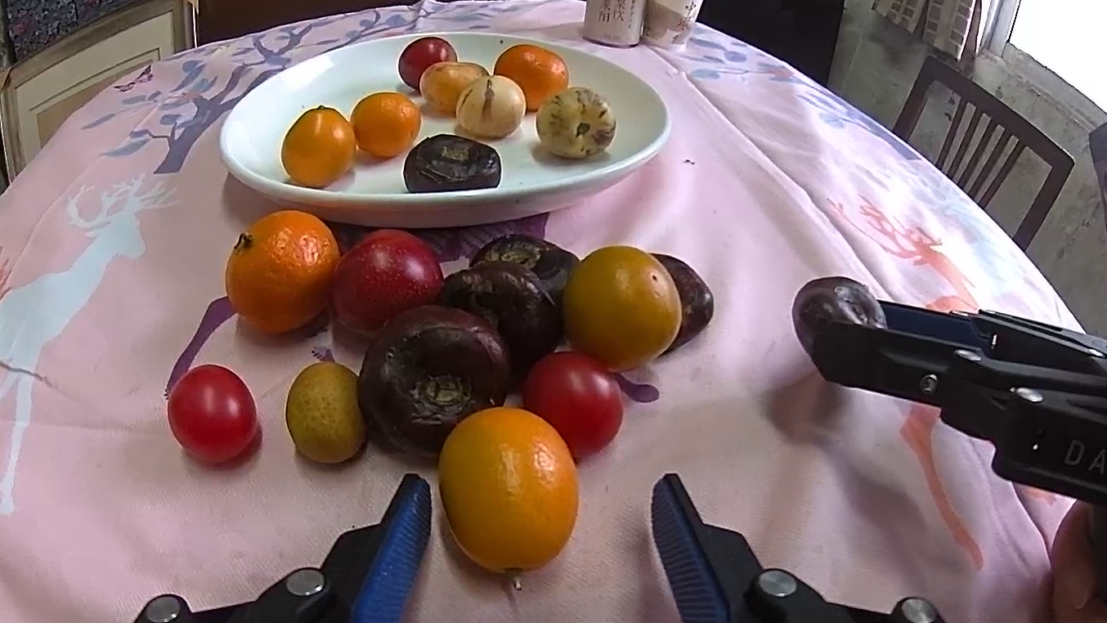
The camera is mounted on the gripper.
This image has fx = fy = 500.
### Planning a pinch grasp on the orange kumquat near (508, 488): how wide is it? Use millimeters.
32 millimeters.

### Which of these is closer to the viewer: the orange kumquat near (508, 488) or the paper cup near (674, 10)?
The orange kumquat.

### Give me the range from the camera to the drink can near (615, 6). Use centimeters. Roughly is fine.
43 centimeters.

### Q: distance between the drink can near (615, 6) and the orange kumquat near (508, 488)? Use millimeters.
529 millimeters.

